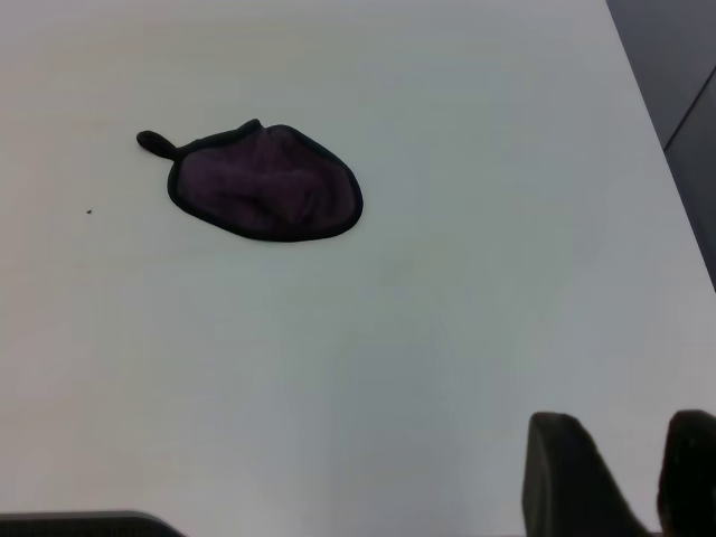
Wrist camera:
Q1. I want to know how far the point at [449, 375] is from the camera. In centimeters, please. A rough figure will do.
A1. roughly 51 centimeters

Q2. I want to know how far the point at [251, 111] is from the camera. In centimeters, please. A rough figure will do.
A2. roughly 64 centimeters

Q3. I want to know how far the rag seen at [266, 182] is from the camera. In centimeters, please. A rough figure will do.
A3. roughly 57 centimeters

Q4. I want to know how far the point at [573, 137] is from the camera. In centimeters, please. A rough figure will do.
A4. roughly 65 centimeters

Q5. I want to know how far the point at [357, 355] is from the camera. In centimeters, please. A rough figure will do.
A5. roughly 51 centimeters

